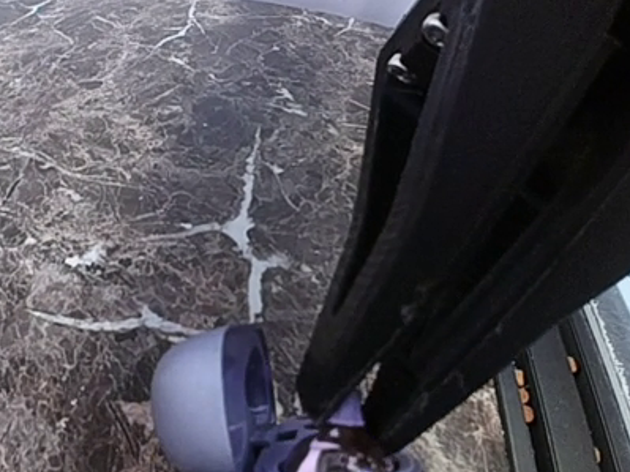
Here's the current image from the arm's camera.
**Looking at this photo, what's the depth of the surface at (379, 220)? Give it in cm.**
9.8 centimeters

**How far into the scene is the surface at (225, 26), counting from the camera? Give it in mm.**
473 millimeters

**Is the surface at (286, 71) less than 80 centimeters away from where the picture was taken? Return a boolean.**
true

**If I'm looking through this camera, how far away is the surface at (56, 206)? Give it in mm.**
233 millimeters

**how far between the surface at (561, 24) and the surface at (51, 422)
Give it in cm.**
17.0 centimeters

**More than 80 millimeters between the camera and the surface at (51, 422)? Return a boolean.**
true

